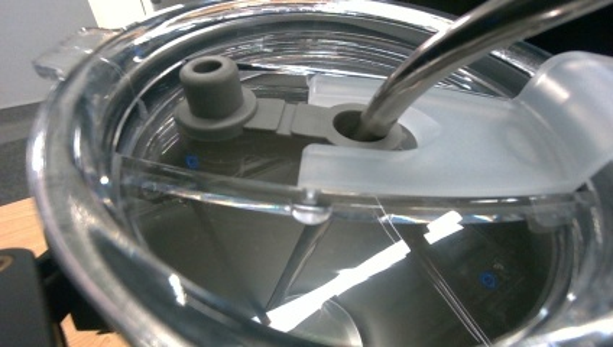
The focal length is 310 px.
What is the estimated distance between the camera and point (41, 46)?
4.314ft

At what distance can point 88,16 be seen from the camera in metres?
1.306

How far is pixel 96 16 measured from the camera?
129.0 cm
